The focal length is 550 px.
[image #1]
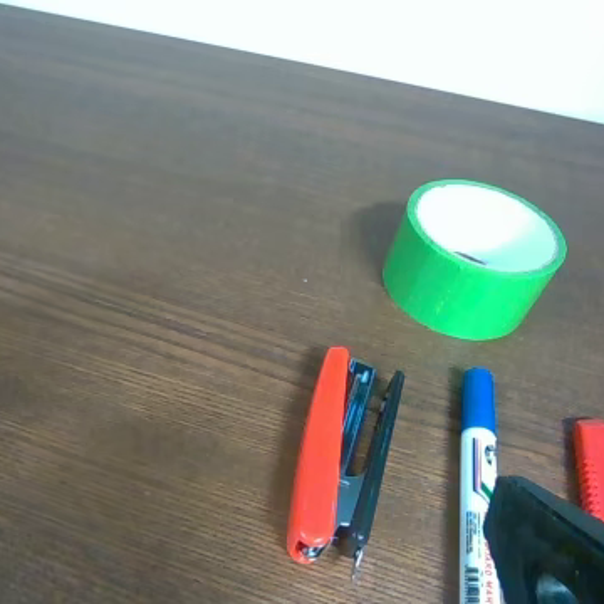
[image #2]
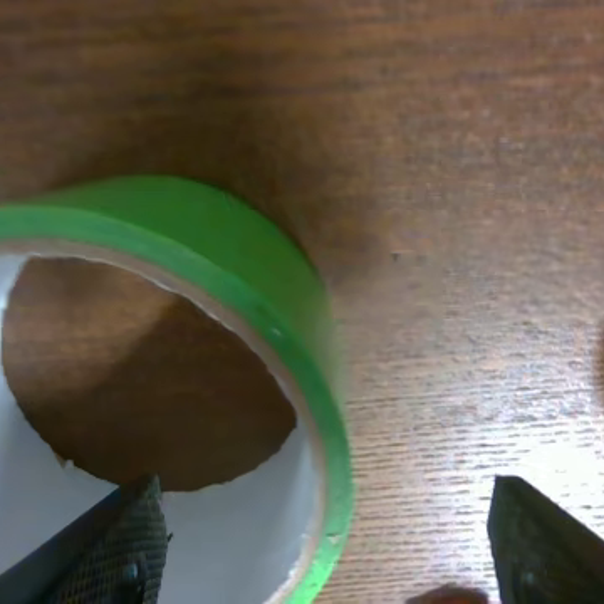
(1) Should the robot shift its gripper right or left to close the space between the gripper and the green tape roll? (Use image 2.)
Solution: left
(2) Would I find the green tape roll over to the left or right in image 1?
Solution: right
